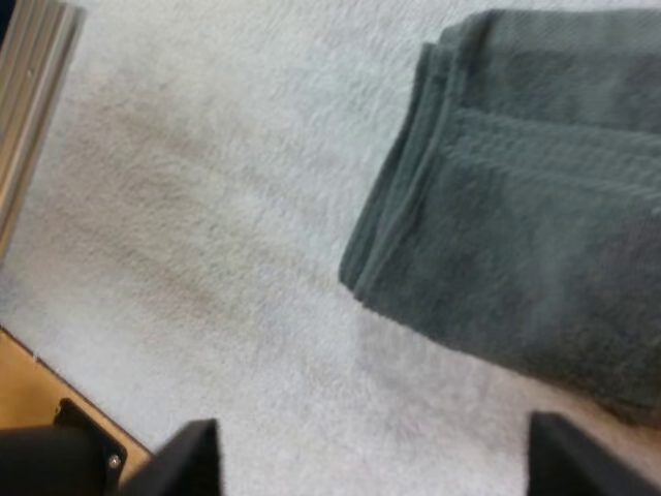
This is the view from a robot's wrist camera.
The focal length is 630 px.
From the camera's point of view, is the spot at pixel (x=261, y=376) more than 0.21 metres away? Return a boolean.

true

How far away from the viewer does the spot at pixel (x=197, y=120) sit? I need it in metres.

0.410 metres

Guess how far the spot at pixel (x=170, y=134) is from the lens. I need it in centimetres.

42.3 centimetres

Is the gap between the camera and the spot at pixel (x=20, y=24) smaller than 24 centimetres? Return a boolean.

false

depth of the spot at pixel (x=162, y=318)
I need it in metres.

0.415 metres

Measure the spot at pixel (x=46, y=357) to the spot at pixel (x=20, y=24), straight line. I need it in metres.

0.274 metres

